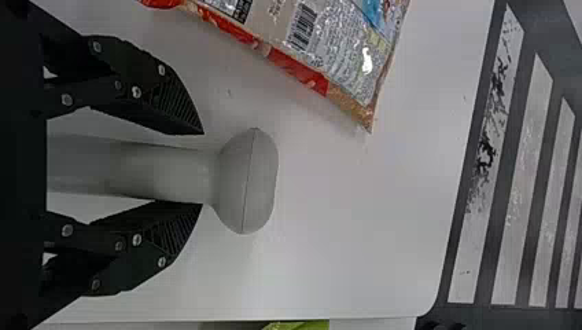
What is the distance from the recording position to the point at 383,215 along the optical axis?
349 millimetres

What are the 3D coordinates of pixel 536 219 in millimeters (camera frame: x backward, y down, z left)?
(-2920, 549, -2376)

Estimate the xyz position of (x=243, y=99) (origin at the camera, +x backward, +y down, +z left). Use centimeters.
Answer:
(-23.8, -5.1, 4.1)

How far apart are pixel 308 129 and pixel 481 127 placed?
2287 mm

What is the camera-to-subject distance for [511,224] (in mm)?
2564

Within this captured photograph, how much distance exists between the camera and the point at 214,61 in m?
0.22

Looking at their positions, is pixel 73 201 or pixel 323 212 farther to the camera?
pixel 323 212

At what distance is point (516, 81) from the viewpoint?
2.46 meters

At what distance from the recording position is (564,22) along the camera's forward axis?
3108 millimetres

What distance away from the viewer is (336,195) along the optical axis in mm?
303

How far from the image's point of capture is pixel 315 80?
248 millimetres

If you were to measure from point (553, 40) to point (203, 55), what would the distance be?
3.96 m

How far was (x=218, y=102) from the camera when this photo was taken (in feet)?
0.74

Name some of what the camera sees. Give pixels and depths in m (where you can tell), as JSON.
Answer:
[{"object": "scanner", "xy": [247, 182]}, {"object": "bag", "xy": [330, 41], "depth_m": 0.226}]

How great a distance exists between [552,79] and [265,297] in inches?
153.82

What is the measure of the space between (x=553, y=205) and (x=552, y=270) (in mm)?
756

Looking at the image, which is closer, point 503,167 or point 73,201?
point 73,201

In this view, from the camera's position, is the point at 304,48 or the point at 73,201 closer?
the point at 73,201
